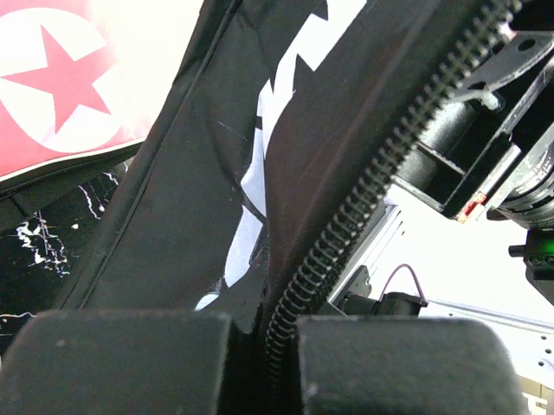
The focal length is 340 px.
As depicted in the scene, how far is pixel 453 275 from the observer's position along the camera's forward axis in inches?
33.10

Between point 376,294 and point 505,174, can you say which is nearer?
point 505,174

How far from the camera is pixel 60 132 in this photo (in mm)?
257

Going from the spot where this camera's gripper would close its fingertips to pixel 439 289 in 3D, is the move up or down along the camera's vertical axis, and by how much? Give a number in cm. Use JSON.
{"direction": "down", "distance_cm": 18.8}

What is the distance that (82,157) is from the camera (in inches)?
10.86

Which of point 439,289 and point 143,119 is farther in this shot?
point 439,289

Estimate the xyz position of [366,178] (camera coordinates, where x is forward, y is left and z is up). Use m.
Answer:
(0.063, -0.017, 0.006)

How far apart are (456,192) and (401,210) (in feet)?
2.204

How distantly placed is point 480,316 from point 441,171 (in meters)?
0.793

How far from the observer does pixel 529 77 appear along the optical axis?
0.168 m

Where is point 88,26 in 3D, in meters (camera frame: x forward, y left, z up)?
(0.265, 0.150, 0.146)

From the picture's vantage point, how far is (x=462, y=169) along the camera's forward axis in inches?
7.20

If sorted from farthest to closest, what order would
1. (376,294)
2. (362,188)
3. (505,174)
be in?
(376,294) > (505,174) > (362,188)

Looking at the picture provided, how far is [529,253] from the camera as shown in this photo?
255mm

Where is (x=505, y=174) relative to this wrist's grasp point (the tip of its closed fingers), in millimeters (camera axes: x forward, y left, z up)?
(30, -124, 39)

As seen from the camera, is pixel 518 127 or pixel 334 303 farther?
pixel 518 127

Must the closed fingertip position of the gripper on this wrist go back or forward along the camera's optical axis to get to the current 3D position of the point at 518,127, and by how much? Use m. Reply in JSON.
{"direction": "forward", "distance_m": 0.031}

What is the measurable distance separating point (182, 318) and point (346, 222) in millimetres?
36

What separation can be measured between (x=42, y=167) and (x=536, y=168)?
0.336 metres

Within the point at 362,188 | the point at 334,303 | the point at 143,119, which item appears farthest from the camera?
the point at 143,119

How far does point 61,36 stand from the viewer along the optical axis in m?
0.251

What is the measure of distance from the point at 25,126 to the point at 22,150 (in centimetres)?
1.8

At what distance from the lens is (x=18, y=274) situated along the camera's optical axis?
26.3cm

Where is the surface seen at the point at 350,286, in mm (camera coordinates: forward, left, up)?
(644, -137, -145)

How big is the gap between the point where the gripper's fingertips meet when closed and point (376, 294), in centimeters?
65.2

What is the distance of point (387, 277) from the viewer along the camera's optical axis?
0.778 metres

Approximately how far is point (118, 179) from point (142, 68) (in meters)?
0.104
